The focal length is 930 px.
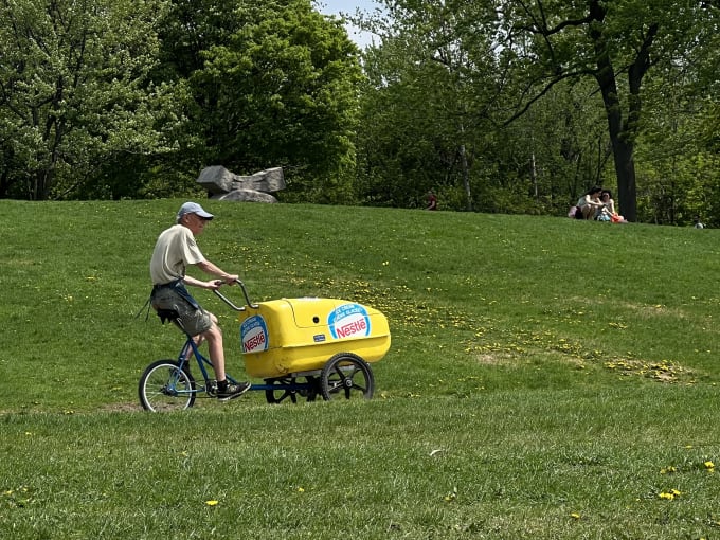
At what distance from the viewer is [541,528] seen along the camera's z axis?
473cm

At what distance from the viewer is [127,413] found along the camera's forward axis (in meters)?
9.14

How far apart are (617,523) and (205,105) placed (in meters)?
40.1

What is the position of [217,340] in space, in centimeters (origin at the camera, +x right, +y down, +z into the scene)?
(-145, 72, 944)

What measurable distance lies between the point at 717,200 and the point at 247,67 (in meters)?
28.4

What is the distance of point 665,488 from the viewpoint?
18.4 feet

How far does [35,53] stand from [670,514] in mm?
35294

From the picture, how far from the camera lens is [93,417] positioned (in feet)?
29.3

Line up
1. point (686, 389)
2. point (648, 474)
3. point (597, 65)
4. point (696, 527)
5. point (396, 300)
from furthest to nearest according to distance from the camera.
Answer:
point (597, 65) > point (396, 300) > point (686, 389) > point (648, 474) > point (696, 527)

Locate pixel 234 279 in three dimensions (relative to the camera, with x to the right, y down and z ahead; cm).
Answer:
(-128, 9, 945)

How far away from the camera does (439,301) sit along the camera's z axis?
65.7 ft

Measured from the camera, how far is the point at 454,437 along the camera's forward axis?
7531 millimetres

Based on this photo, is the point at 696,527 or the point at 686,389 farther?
the point at 686,389

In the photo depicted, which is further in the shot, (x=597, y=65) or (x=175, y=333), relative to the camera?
(x=597, y=65)

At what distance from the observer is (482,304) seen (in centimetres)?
1977

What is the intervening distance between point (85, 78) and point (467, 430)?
3282 cm

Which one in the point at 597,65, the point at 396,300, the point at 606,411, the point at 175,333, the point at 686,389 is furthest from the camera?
the point at 597,65

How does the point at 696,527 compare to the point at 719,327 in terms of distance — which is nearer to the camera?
the point at 696,527

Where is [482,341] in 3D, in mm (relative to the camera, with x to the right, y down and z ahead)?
(2267, 1325, 17156)

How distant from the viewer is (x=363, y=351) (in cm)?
1045

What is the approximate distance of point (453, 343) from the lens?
16922 millimetres

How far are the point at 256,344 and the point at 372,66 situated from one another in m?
49.9

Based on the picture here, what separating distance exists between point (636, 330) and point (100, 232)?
14349 mm
